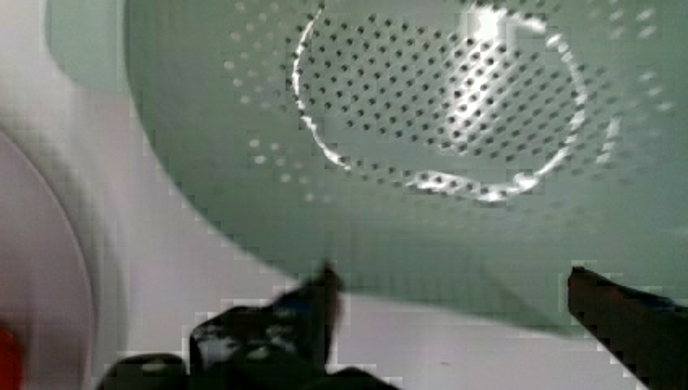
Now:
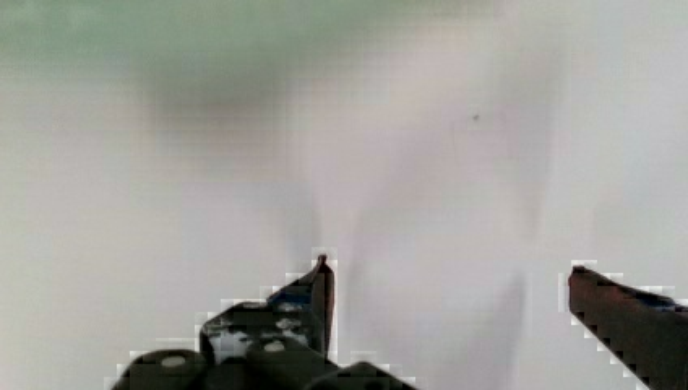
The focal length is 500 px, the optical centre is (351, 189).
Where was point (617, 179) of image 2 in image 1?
out of view
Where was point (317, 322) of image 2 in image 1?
on the gripper
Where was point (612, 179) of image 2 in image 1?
out of view
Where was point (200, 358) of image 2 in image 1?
on the gripper
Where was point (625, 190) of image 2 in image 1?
out of view
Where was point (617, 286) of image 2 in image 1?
on the gripper
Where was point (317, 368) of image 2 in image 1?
on the gripper
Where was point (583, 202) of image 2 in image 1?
out of view
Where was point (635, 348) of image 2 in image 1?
on the gripper
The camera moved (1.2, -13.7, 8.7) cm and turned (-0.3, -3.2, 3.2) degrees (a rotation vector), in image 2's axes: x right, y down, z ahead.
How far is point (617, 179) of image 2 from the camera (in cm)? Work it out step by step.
In image 1: out of view, so can't triangulate
Depth by eye ≈ 17.1 cm
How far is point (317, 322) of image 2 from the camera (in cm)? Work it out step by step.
In image 1: it moves with the camera, so can't triangulate
Depth by eye ≈ 12.0 cm
